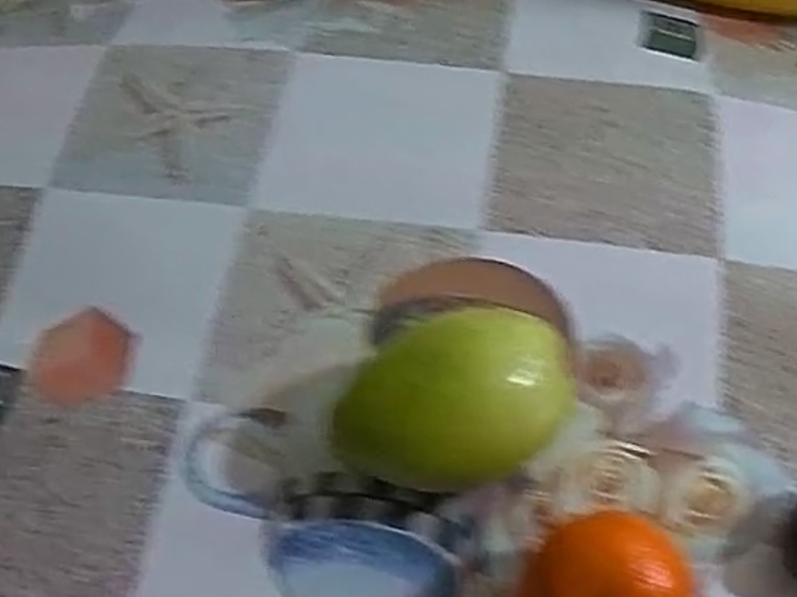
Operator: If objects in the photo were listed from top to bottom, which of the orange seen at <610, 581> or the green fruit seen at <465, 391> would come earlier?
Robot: the green fruit
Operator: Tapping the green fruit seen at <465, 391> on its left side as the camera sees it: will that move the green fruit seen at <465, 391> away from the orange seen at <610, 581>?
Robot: no
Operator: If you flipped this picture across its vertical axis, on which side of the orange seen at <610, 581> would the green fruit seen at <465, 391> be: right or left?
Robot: right
